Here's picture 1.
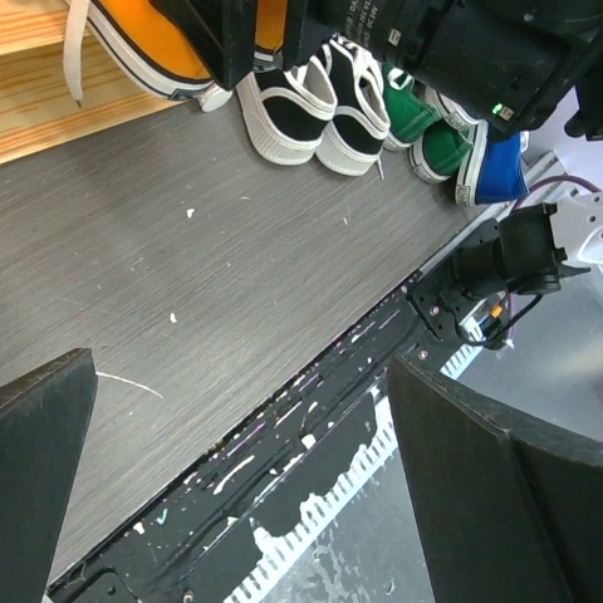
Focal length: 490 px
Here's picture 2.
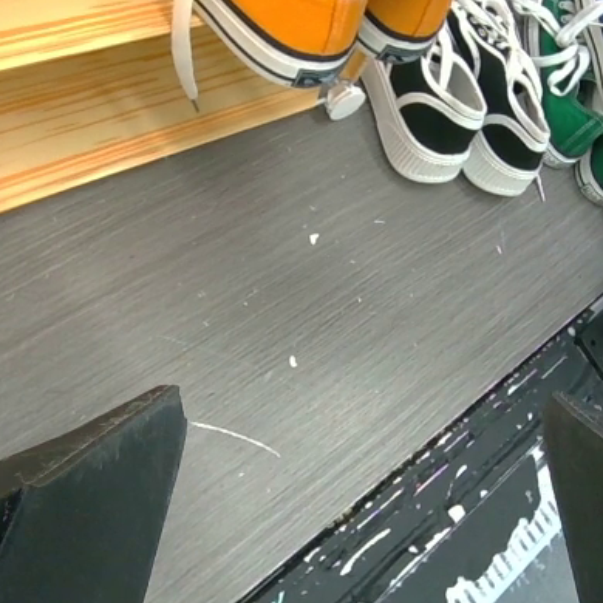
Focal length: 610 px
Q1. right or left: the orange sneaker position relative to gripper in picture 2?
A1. Right.

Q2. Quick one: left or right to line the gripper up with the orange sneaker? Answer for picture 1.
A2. Left.

